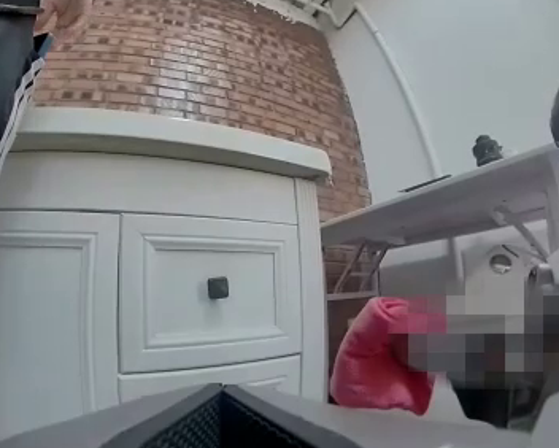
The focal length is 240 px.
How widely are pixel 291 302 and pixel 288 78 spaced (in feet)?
4.379

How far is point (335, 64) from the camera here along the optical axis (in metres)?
1.665

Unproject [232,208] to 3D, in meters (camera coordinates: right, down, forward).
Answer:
(-0.072, -0.025, 0.374)

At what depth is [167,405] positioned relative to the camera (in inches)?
2.60

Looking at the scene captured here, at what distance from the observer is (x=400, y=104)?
4.252 ft

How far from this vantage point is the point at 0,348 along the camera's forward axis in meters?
0.143

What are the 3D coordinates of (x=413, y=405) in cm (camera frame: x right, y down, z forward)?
(11.3, 13.2, 15.0)

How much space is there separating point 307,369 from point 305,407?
348mm

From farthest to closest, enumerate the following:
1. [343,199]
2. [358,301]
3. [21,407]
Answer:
1. [343,199]
2. [358,301]
3. [21,407]

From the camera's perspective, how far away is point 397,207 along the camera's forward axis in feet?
1.984

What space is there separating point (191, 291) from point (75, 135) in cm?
27.3

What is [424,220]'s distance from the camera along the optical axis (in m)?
0.643

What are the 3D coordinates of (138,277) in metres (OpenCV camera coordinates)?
(-0.183, 0.067, 0.272)

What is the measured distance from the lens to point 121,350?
0.232 metres

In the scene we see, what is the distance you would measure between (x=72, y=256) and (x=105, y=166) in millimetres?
139

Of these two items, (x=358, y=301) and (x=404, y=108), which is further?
(x=404, y=108)

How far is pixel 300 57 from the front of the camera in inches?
57.50

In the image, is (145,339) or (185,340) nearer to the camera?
(145,339)

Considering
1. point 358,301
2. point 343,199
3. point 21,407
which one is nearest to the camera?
point 21,407

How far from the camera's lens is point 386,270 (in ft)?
4.004

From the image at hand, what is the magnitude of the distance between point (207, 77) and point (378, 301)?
1199 millimetres

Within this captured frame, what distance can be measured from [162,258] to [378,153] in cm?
140.3

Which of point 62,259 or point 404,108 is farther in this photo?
point 404,108
